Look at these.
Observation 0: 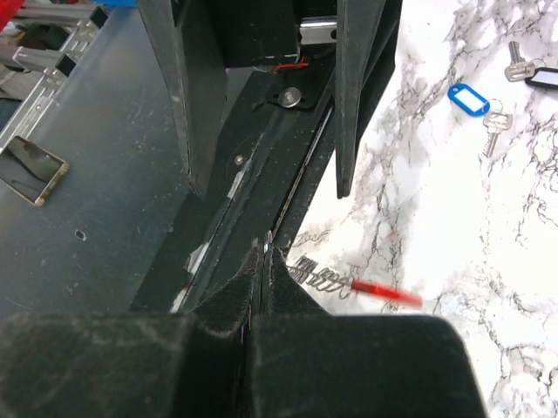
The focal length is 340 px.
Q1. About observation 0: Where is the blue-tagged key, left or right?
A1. Right.

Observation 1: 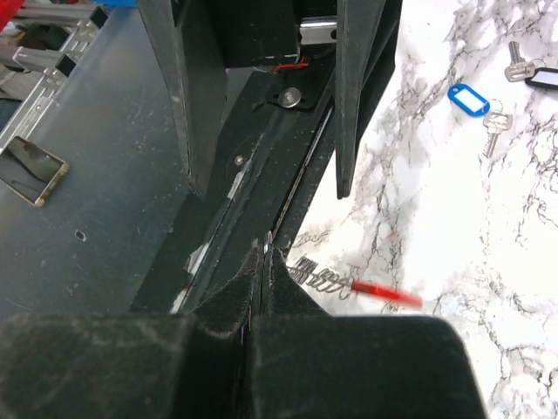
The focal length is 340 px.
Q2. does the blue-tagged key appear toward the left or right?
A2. Right.

